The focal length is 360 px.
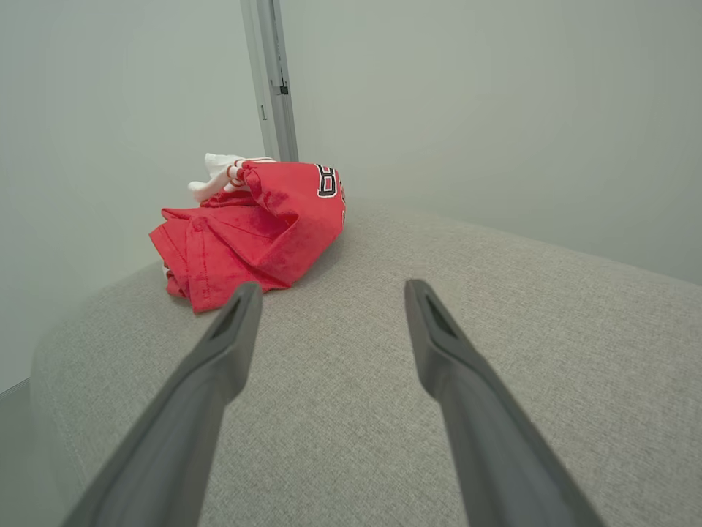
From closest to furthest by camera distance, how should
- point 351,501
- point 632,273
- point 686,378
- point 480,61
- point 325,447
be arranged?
point 351,501, point 325,447, point 686,378, point 632,273, point 480,61

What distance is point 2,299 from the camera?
1.902 ft

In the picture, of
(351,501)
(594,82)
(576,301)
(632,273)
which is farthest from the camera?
(594,82)

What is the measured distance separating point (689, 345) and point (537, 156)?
464 millimetres

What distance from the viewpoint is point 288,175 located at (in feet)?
1.225

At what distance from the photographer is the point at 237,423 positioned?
0.813 feet

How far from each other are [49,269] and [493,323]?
754mm

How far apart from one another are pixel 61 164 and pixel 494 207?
0.825 m

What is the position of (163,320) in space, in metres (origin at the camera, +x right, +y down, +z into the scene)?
(-0.188, 0.057, 0.348)

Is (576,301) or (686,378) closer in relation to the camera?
(686,378)

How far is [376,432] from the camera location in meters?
0.233

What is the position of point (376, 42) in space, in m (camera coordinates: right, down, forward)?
(0.055, -0.466, 0.761)

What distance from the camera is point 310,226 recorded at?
0.346 m

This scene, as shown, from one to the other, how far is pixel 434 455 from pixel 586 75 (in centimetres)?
61.9

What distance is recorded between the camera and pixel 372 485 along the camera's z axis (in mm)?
207

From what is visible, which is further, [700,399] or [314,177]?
[314,177]

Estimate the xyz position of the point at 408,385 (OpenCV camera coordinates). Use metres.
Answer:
(0.040, 0.086, 0.259)

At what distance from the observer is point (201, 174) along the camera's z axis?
2.648 ft

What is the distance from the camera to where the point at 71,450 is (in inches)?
10.29

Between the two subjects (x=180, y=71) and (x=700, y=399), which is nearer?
(x=700, y=399)

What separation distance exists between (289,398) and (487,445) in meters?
0.216

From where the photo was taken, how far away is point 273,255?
1.118 feet

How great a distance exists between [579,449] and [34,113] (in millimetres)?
819
